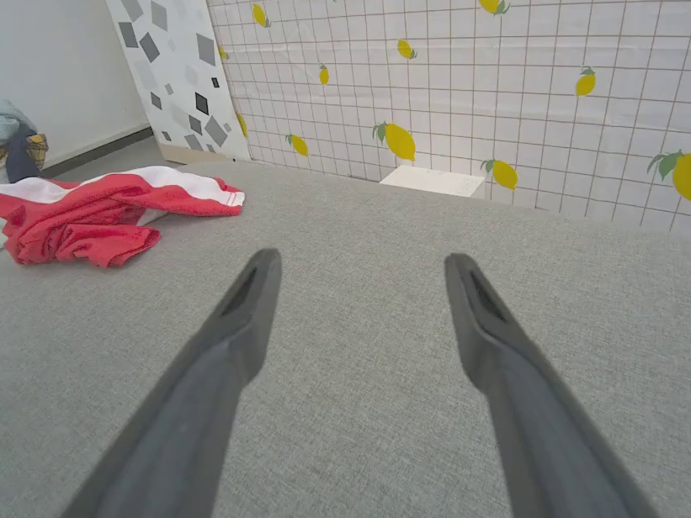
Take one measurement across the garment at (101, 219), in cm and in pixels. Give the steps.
Physical size ≈ 24.0 cm
Opposite edges: (3, 229), (241, 205)
Apparent size = √((241 − 3)² + (229 − 205)²) = 239 px
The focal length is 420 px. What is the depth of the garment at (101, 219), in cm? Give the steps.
Distance from the camera = focal length × physical size / apparent size = 420 × 24.0 / 239 = 42.2 cm
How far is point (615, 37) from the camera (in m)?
0.667
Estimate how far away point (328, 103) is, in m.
1.070
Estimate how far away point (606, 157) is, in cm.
76.1
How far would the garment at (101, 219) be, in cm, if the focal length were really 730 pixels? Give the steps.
Distance from the camera = focal length × physical size / apparent size = 730 × 24.0 / 239 = 73.3 cm
